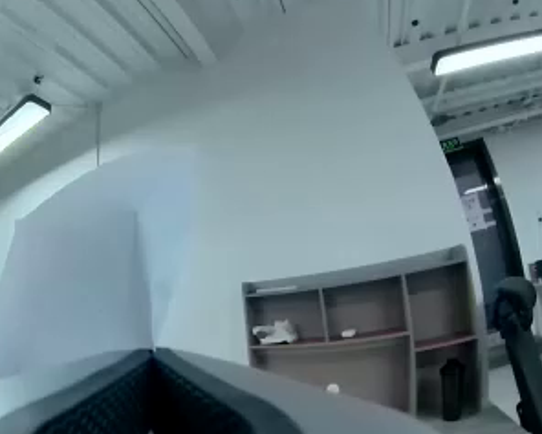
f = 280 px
point x=248, y=66 depth from viewpoint:
1.61 m
distance from camera to point x=187, y=127:
1.61 m
depth reading for point x=216, y=94:
1.61 m
point x=290, y=187 vs point x=244, y=43 nearer camera:
point x=290, y=187
straight-line distance point x=216, y=94 to point x=244, y=43:
0.41 m
